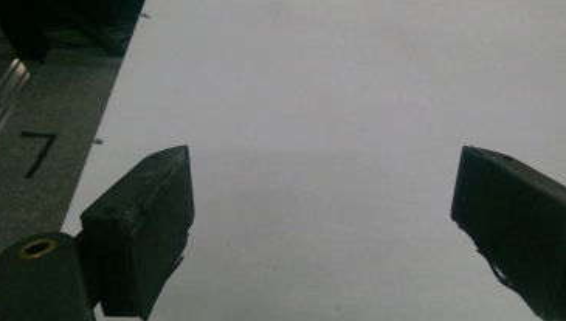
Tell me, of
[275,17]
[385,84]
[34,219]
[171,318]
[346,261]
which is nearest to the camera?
[171,318]

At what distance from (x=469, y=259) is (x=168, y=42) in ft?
0.77

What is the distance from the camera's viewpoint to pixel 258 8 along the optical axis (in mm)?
292

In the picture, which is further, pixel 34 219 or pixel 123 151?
pixel 34 219

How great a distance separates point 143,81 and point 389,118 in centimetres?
16.0

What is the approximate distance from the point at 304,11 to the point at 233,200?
0.20 metres

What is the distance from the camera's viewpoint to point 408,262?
15.4 centimetres

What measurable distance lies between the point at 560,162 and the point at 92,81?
1.13 m

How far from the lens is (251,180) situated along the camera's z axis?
0.17 meters

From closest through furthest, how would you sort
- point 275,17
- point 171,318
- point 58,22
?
point 171,318 → point 275,17 → point 58,22

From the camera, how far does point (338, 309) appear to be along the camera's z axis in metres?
0.14

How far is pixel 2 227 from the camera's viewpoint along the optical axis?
70.5cm

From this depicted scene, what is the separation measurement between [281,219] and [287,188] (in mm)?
19

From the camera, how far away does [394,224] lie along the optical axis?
16.7 cm

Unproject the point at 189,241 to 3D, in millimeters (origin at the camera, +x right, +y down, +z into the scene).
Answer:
(-41, 36, 150)

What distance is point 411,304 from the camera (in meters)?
0.14

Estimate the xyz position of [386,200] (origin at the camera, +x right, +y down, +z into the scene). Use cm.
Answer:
(5.4, 2.1, 17.6)

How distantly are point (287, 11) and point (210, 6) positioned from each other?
66 millimetres

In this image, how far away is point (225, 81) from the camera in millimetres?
224

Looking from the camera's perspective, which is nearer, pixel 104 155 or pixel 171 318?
pixel 171 318

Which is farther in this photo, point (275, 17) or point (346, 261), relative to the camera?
point (275, 17)

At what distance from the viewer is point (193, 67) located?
230 millimetres

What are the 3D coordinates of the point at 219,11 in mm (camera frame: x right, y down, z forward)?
(-53, -125, 283)
